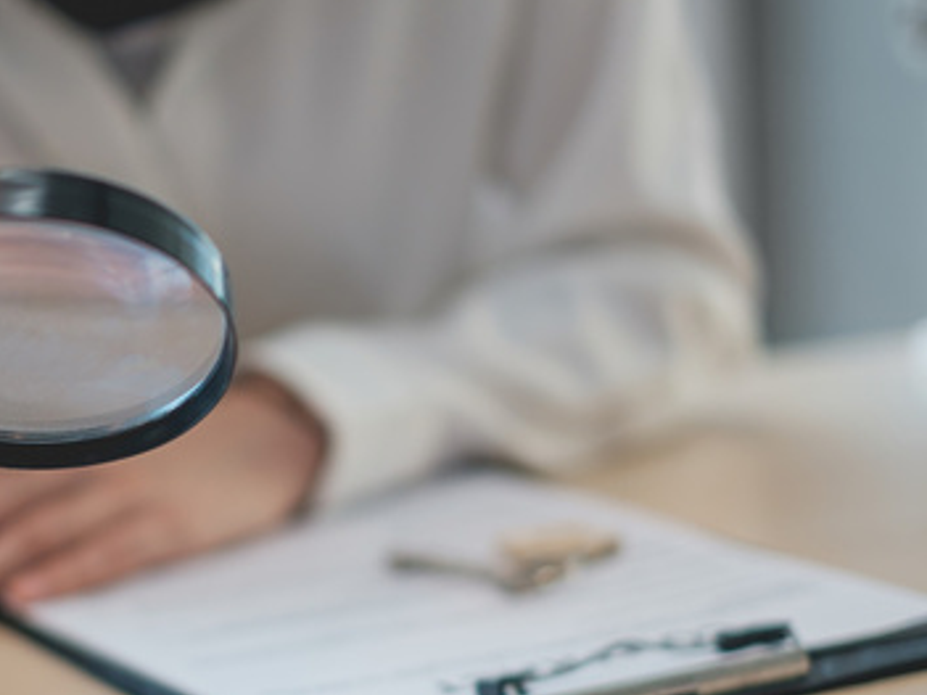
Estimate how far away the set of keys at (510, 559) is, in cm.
88.0
